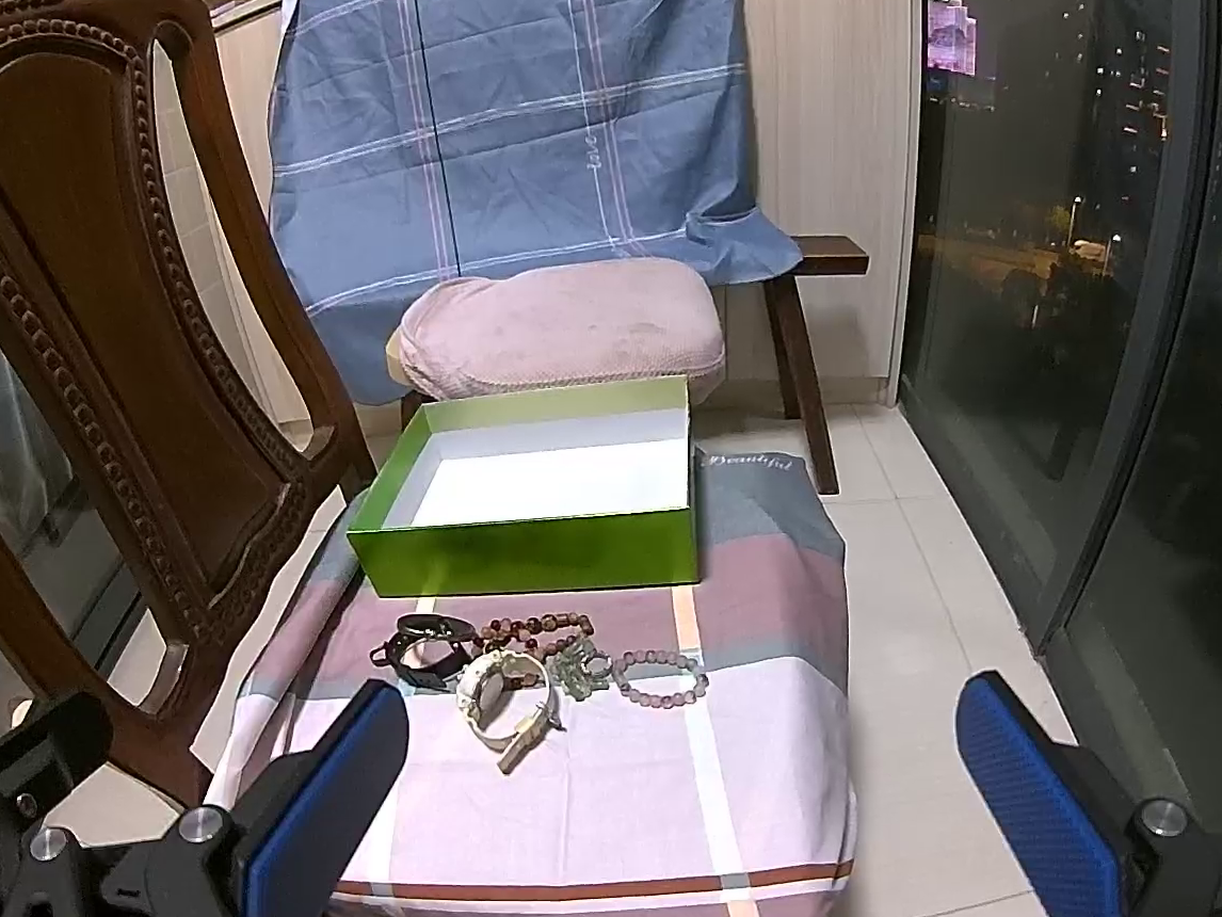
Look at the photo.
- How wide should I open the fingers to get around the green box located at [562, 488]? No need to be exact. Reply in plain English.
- Edge to edge, the green box located at [562, 488] spans 29 cm.
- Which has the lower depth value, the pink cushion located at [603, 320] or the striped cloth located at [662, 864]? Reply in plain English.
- Of the pink cushion located at [603, 320] and the striped cloth located at [662, 864], nearest the camera position is the striped cloth.
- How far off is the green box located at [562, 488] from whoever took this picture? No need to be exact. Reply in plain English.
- Along the camera's viewing axis, the green box located at [562, 488] is 61 cm out.
